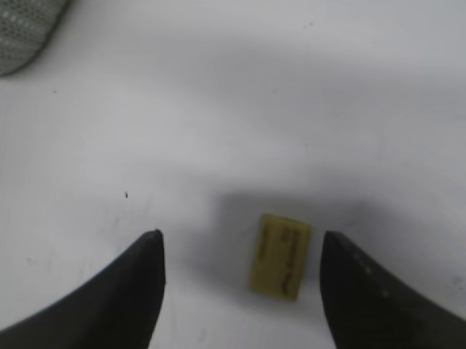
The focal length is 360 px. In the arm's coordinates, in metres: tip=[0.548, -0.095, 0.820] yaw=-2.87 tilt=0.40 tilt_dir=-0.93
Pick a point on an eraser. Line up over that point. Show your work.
Eraser: at (280, 257)
Going straight down, the gripper lands at: (253, 241)
Error right in the picture ≈ 0.013 m
Error up in the picture ≈ -0.006 m
Picture right, in the arm's axes = (cos(yaw), sin(yaw)) = (cos(-2.87), sin(-2.87)) = (-0.963, -0.268)
Picture up, in the arm's axes = (-sin(yaw), cos(yaw)) = (0.268, -0.963)
Move = error right * picture right + error up * picture up = 0.013 * (-0.963, -0.268) + (-0.006) * (0.268, -0.963) = (-0.014, 0.002) m
New position = tip + move = (0.548, -0.095) + (-0.014, 0.002) = (0.534, -0.093) m
Distance to move = sqrt((-0.014)^2 + 0.002^2) = 0.014 m
Already lined up (within 0.02 m)? 0.014 < 0.02, so yes
